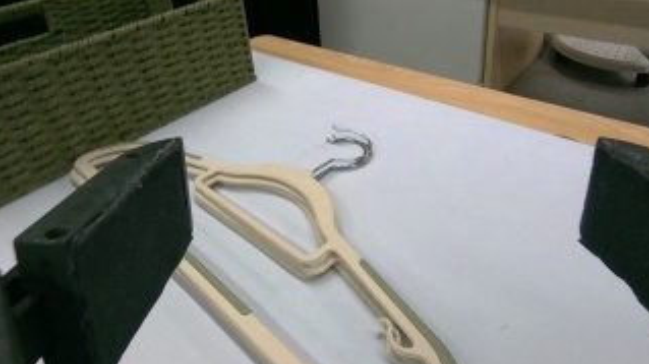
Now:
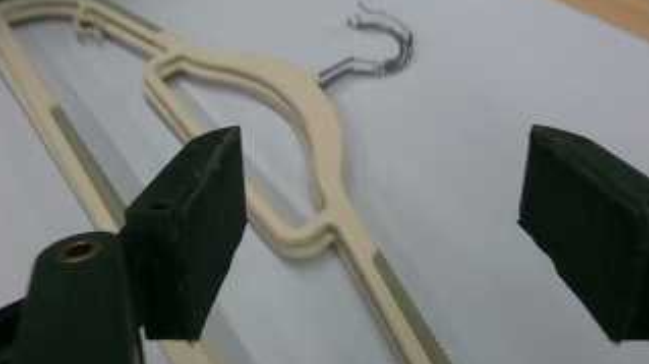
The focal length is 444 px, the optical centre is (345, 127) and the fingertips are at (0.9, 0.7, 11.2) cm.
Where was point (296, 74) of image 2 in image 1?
[296, 172]
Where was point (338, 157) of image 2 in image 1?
[331, 214]
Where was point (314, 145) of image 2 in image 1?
[314, 210]
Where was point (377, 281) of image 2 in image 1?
[363, 275]
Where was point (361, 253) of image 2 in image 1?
[352, 262]
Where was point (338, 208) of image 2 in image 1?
[335, 241]
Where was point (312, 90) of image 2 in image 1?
[309, 180]
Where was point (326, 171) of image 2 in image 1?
[324, 222]
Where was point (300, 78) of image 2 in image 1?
[299, 174]
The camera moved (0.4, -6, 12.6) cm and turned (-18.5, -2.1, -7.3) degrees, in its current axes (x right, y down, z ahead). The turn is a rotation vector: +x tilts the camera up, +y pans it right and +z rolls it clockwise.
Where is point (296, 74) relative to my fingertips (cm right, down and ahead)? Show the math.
In image 1: (296, 172)
Lens distortion: small
Without the rotation = (296, 172) rotated by (18.5, 2.1, 7.3) degrees = (316, 22)
Disparity in y = 22 - 74 = -52 px
Pixels from centre = 22 - 127 = -105 px
Depth = (focal length * move down - pixels from centre * move ahead) / disparity = (444 * (-6) - (-105) * 12.6) / (-52) = (-2664 - (-1323)) / (-52) = -1341 / (-52) = 25.8 cm
Right of the camera = (x - centre x) * depth / focal length = (296 - 345) * 25.8 / 444 = -2.8 cm
Down from the camera = (y - centre y) * depth / focal length = (74 - 127) * 25.8 / 444 = -3.1 cm
From the fingertips = (right, down, depth) - fingertips = (-2.8, -3.1, 25.8) - (0.9, 0.7, 11.2) = (-3.7, -3.8, 14.6) cm
If I closed now, would that point be between the fingertips? no
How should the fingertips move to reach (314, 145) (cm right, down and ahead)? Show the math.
In image 1: (314, 210)
Lens distortion: small
Without the rotation = (314, 210) rotated by (18.5, 2.1, 7.3) degrees = (330, 62)
Disparity in y = 62 - 145 = -83 px
Pixels from centre = 62 - 127 = -65 px
Depth = (focal length * move down - pixels from centre * move ahead) / disparity = (444 * (-6) - (-65) * 12.6) / (-83) = (-2664 - (-819)) / (-83) = -1845 / (-83) = 22.2 cm
Right of the camera = (x - centre x) * depth / focal length = (314 - 345) * 22.2 / 444 = -1.5 cm
Down from the camera = (y - centre y) * depth / focal length = (145 - 127) * 22.2 / 444 = 0.9 cm
From the fingertips = (right, down, depth) - fingertips = (-1.5, 0.9, 22.2) - (0.9, 0.7, 11.2) = (-2.4, 0.2, 11.0) cm
If I closed now, would that point be between the fingertips? no
